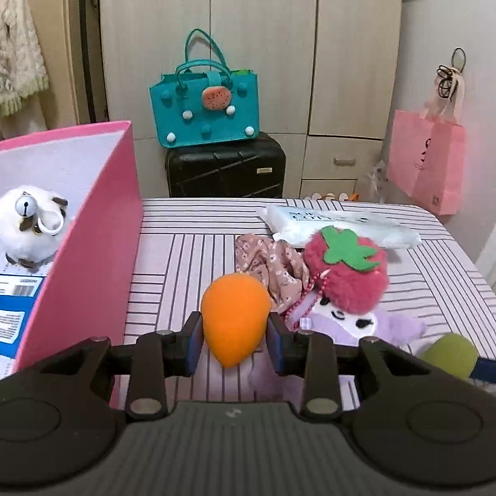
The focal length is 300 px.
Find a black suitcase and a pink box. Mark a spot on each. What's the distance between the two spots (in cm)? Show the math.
Black suitcase: at (242, 168), depth ≈ 85.7 cm
Pink box: at (87, 164), depth ≈ 28.2 cm
Gap in the image plane ≈ 23.4 cm
Depth gap = 85.7 - 28.2 = 57.5 cm
Total distance = sqrt(gap in the image plane^2 + depth gap^2) = sqrt(23.4^2 + 57.5^2) = 62.1 cm
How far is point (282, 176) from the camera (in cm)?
90.4
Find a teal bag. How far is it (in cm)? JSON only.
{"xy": [213, 106], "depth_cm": 75.2}
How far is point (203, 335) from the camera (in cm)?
15.3
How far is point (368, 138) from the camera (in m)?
1.069
